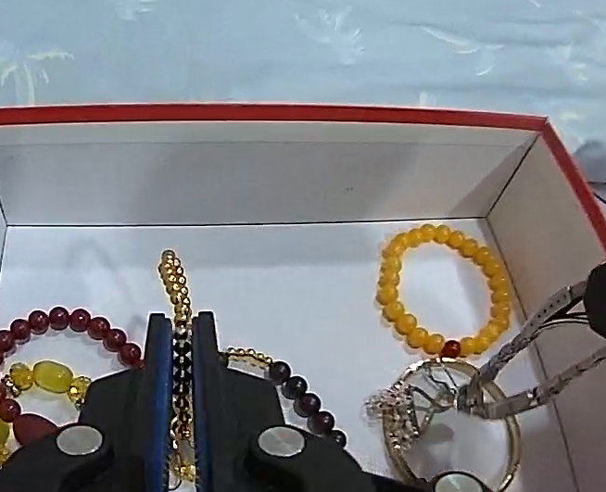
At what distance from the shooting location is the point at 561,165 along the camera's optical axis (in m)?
0.22

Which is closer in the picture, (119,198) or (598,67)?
(119,198)

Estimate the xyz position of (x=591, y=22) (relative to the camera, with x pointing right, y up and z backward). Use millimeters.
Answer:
(232, 159, -377)

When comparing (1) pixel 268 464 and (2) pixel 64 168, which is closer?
(1) pixel 268 464

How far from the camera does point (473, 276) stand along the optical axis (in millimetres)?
250

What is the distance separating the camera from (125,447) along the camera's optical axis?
3.18 inches

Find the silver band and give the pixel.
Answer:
[542,349]

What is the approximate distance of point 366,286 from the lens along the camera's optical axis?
235 mm

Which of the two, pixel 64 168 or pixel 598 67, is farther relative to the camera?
pixel 598 67

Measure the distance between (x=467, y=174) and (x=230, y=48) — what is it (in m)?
0.12

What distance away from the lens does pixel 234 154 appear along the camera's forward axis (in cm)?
20.4

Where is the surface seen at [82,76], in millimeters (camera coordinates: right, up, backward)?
(-93, 72, -222)

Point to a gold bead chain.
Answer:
(173,275)

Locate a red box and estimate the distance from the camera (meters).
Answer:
(255, 115), 0.193 meters

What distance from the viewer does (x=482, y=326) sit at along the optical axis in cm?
23.5

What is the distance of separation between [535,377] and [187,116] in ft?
0.58

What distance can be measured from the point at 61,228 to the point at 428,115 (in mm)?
153

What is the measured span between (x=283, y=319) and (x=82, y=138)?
0.10 m

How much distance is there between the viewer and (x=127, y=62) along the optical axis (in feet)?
0.76

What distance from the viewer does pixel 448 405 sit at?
211 millimetres
